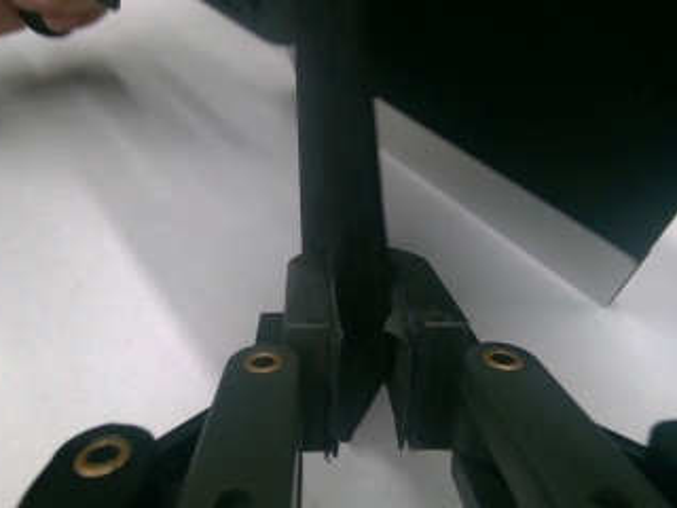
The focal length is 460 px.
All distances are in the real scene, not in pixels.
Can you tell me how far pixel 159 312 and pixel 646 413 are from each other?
14.4 centimetres

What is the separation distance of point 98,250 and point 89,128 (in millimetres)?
77

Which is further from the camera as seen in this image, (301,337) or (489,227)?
(489,227)

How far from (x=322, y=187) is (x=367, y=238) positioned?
0.013 metres

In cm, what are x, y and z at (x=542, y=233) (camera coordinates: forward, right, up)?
(14.7, 6.4, 0.6)

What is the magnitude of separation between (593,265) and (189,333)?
124mm

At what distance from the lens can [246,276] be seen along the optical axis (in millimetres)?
156

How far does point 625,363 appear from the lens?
13.4 centimetres

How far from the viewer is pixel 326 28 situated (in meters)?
0.083

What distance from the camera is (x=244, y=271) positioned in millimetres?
157

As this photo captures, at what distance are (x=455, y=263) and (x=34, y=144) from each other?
0.192 meters

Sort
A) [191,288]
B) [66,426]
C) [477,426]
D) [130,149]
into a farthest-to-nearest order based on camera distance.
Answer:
[130,149] > [191,288] > [66,426] > [477,426]

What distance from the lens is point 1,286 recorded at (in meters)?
0.158

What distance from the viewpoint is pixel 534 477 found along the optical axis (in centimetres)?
4.9

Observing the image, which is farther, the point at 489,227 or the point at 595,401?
the point at 489,227

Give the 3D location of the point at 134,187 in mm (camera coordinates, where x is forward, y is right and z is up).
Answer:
(184, -84, 27)

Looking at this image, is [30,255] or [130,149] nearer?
[30,255]

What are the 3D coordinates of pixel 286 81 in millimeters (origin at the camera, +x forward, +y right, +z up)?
(221, -25, 84)

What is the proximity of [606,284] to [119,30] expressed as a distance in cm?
27.7

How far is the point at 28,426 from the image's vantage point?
0.420ft

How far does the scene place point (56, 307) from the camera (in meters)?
0.152

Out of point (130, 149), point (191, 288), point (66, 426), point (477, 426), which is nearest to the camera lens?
point (477, 426)

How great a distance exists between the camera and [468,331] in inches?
2.87
